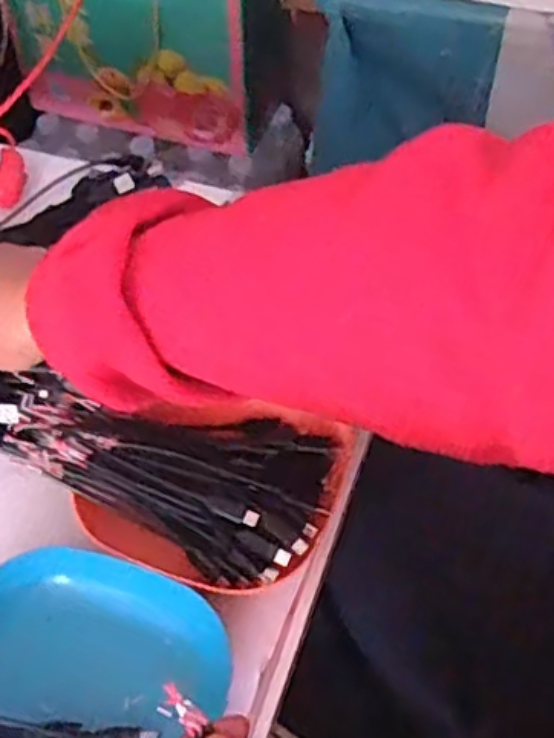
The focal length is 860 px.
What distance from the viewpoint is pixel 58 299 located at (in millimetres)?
397

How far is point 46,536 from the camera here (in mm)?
472

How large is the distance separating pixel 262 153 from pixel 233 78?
138 millimetres

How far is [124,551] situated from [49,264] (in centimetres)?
15.0

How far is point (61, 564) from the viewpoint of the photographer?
17.03 inches

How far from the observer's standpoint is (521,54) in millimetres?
732

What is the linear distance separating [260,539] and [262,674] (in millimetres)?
64

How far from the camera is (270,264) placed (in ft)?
1.230

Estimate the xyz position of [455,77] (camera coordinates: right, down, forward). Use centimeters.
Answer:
(15.8, -25.9, 76.5)

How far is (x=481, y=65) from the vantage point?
751mm

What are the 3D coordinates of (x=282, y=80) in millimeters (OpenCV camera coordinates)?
(7, -373, 1097)

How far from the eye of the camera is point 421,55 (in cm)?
75.9

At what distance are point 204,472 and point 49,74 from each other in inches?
31.43

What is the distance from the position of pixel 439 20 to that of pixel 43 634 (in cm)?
58.9

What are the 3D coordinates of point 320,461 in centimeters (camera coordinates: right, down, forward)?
(2.4, 5.1, 48.0)

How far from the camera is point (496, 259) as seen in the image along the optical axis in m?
0.327

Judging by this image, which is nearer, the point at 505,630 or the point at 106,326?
the point at 106,326

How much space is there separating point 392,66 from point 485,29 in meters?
0.087

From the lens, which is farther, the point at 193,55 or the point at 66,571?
the point at 193,55

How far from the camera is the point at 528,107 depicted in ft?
2.520

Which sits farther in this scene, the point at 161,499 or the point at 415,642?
the point at 415,642

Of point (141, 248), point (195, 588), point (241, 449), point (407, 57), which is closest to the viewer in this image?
point (141, 248)

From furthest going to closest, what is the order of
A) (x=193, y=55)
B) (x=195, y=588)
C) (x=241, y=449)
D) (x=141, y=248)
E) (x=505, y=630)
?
1. (x=193, y=55)
2. (x=505, y=630)
3. (x=241, y=449)
4. (x=195, y=588)
5. (x=141, y=248)
